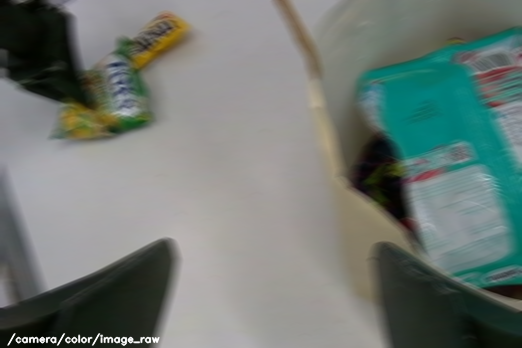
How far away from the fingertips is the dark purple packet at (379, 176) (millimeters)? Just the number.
177
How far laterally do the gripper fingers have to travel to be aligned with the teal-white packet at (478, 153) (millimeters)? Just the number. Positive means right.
119
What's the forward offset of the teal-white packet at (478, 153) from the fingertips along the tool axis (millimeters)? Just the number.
90
